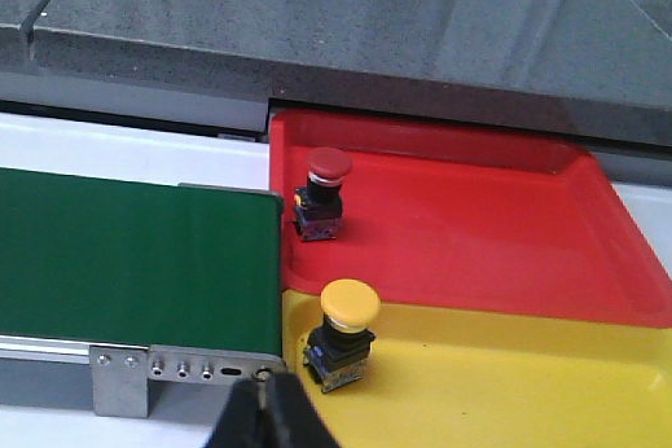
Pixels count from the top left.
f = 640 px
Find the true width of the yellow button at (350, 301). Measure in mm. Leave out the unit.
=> 35
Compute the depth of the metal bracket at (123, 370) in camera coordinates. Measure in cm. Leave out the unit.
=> 37.3
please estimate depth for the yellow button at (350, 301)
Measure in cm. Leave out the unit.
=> 39.8
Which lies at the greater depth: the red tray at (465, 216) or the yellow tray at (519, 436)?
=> red tray
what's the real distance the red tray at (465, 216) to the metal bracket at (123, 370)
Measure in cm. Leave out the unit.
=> 36.3
